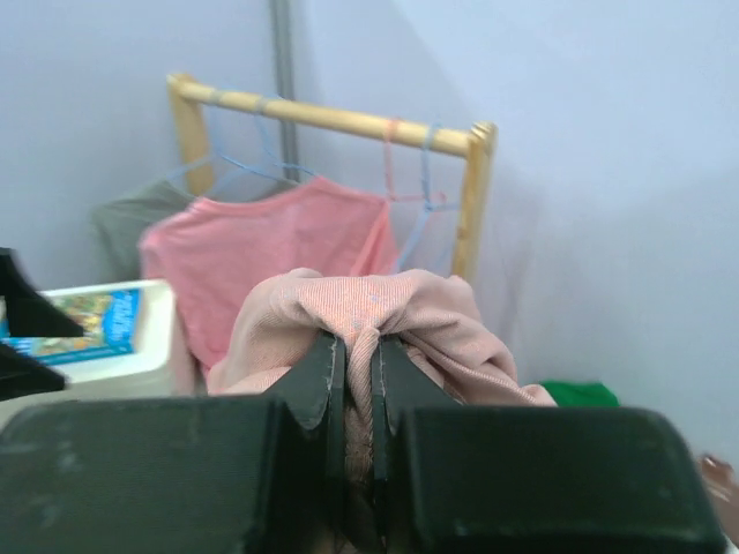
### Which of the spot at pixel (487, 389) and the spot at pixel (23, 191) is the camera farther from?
Probably the spot at pixel (23, 191).

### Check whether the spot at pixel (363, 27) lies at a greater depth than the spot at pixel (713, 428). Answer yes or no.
yes

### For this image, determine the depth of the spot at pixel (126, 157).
The camera is 81.1 cm from the spot at pixel (126, 157).

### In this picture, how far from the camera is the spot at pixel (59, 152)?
Around 72.4 cm.

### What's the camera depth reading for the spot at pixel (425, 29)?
Roughly 71.1 cm from the viewpoint.

